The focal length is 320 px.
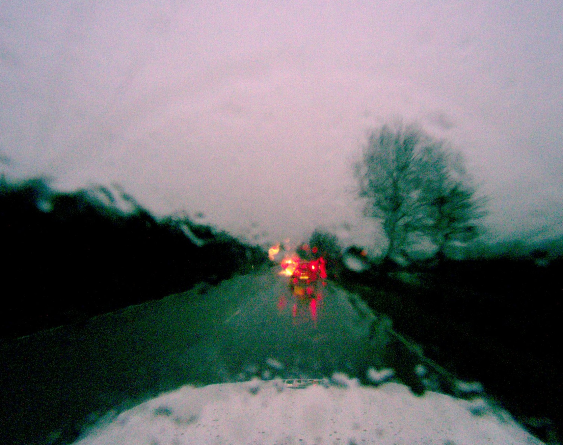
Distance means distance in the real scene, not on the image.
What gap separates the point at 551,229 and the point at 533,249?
1.45m

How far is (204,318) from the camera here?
8.64 meters

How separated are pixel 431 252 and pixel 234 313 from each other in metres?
13.2

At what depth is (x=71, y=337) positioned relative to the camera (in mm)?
6598

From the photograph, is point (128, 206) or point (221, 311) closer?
point (221, 311)

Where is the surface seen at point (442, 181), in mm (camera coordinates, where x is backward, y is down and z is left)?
(-17817, -2188, -9019)

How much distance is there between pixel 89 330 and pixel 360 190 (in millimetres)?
20786

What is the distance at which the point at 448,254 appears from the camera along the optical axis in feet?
56.2

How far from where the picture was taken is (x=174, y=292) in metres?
15.9

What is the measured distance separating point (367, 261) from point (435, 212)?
15416mm

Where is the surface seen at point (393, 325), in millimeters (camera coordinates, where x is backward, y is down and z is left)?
(-7004, 2342, -2585)

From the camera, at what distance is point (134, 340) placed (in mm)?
6135

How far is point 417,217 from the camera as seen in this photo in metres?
26.8

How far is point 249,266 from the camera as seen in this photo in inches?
1780

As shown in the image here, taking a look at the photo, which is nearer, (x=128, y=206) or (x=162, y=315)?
(x=162, y=315)

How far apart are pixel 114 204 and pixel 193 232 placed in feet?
45.2

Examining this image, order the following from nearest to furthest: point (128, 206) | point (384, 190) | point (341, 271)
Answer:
point (128, 206), point (384, 190), point (341, 271)

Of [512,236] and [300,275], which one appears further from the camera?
[300,275]

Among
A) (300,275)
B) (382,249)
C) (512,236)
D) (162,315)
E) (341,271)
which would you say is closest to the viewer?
(162,315)

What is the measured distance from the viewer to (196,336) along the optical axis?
636 centimetres

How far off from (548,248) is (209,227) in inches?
1338

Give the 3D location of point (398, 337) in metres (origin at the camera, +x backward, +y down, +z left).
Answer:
(-6.07, 2.26, -2.34)

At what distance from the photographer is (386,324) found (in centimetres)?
714
